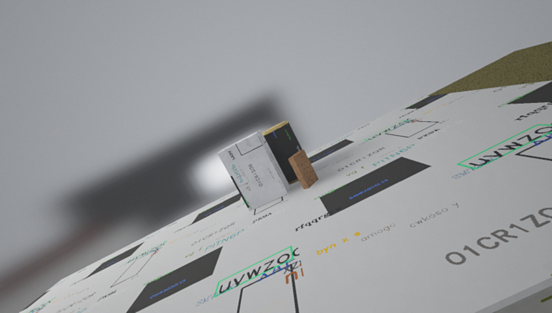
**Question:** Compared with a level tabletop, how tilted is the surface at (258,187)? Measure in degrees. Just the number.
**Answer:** 90

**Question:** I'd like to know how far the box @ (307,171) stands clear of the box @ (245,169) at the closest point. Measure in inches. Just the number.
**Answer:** 1.2

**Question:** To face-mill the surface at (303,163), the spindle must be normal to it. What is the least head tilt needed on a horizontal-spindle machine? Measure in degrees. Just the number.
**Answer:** 0

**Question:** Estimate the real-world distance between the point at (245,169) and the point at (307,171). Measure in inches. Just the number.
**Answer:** 4.2

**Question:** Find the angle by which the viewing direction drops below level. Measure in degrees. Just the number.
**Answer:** 8

